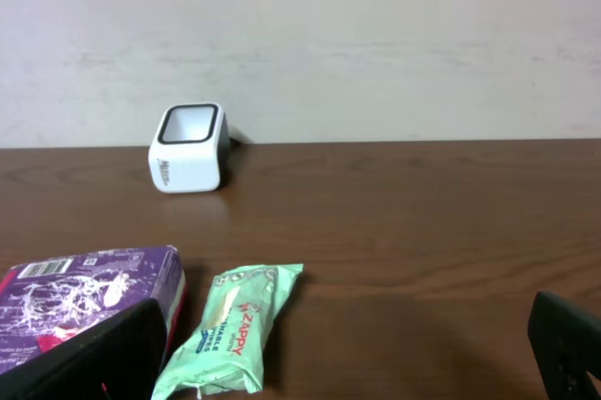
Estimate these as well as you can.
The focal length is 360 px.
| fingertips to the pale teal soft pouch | left 79 millimetres / down 117 millimetres / forward 88 millimetres |
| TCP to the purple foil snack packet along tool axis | 125 millimetres |
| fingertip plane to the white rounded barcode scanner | 373 millimetres |
